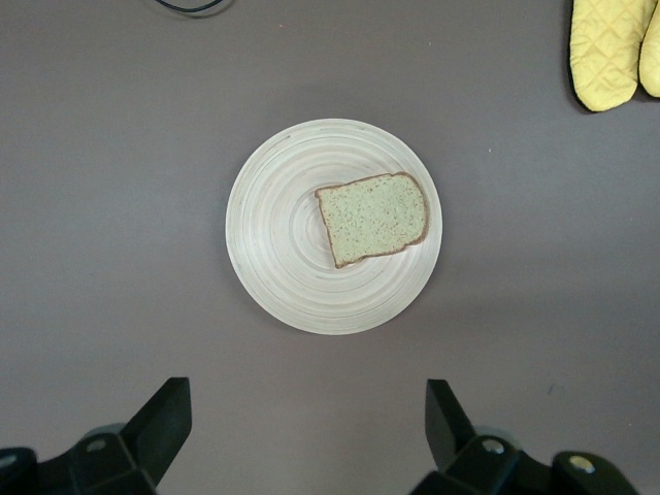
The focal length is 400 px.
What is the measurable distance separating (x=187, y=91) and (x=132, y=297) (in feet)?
1.034

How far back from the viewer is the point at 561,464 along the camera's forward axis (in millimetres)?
96

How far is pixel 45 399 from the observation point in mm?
602

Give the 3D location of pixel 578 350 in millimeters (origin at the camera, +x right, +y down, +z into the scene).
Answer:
(378, 152, 612)

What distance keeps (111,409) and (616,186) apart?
837 mm

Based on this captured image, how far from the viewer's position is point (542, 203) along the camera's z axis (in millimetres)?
597

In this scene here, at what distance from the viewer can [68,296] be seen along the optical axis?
0.593 m

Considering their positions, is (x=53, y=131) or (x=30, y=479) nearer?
(x=30, y=479)

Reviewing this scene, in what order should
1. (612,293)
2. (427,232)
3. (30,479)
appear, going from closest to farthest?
(30,479), (427,232), (612,293)

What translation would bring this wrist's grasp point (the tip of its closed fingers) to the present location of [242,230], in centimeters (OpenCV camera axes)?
(-11.7, -9.2, 40.0)

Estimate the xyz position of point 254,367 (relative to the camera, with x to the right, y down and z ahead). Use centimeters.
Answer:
(-12.0, 17.6, 60.7)

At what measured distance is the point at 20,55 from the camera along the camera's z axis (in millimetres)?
571

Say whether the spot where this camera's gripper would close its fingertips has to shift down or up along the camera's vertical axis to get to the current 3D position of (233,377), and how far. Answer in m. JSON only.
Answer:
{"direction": "down", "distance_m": 0.130}

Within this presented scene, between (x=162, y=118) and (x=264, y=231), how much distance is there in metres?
0.225

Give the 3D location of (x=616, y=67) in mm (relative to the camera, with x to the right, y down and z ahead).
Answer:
(408, -266, 571)

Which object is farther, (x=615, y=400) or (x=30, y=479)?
(x=615, y=400)

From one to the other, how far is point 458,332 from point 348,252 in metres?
0.214

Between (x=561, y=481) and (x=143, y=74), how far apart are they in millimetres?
661

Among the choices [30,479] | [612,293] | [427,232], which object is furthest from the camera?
[612,293]

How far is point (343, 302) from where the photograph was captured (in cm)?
58.3

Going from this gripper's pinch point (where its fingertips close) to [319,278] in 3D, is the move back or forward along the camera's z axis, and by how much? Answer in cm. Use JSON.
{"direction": "forward", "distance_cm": 42.3}

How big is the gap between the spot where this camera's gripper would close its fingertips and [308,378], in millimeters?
465

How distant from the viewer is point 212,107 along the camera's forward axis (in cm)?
58.2

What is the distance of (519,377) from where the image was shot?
613mm

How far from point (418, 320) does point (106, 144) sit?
0.530m

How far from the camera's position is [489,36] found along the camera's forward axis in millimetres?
580
